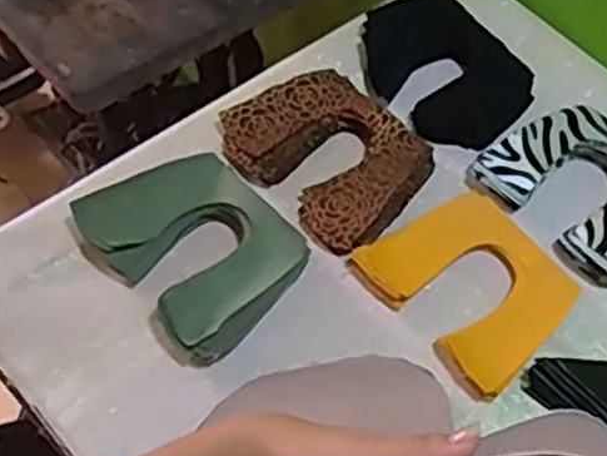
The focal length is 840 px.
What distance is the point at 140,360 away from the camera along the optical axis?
66.2 centimetres

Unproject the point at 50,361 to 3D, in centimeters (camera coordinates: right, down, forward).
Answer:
(-19.3, 10.2, 66.3)

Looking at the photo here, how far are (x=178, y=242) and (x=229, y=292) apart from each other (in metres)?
0.09

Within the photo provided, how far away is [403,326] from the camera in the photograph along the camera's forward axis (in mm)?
670

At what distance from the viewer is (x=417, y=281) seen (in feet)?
2.24

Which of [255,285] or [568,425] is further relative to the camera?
[255,285]

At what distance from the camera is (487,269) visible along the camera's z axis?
68.9 cm

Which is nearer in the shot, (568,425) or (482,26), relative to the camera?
(568,425)

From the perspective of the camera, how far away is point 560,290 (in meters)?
0.66

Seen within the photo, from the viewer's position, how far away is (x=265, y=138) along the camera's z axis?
29.08 inches

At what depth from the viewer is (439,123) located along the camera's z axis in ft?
2.55

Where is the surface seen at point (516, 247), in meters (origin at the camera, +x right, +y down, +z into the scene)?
(0.178, 0.016, 0.692)

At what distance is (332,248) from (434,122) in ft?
0.56

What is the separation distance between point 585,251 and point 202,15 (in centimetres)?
45.5

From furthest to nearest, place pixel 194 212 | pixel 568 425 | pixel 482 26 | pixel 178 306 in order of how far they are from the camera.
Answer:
pixel 482 26 → pixel 194 212 → pixel 178 306 → pixel 568 425

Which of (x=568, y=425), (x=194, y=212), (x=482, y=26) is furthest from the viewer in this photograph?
(x=482, y=26)

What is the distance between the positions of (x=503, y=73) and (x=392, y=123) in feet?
0.44

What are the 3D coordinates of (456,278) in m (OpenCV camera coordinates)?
(0.126, 0.042, 0.686)

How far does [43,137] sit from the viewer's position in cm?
170.6

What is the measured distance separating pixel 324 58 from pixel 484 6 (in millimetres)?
177

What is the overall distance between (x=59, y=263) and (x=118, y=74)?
22.0 cm

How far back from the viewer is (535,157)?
2.347 feet
